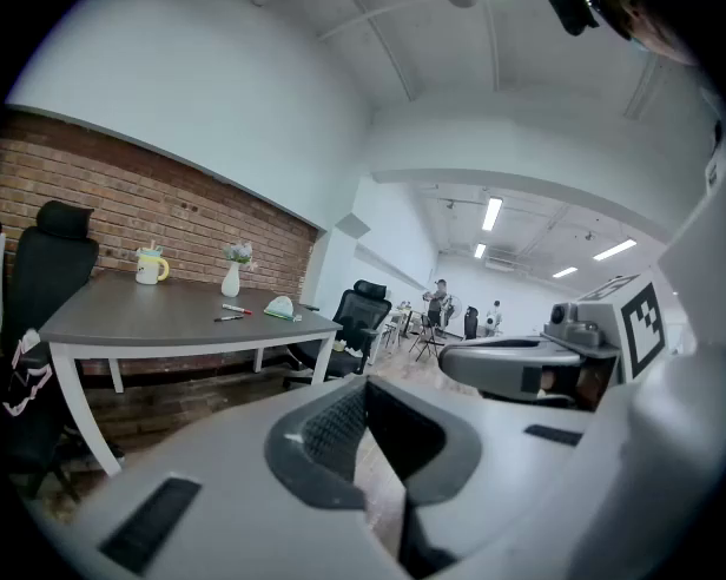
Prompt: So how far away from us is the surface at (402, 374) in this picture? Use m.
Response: Around 2.24 meters.

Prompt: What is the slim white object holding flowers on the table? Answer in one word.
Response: Vase

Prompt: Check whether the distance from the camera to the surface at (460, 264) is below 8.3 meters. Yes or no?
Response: Yes.

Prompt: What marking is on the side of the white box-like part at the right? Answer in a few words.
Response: A black and white square marker

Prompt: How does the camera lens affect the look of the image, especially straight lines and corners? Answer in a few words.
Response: Fisheye distortion with dark corners

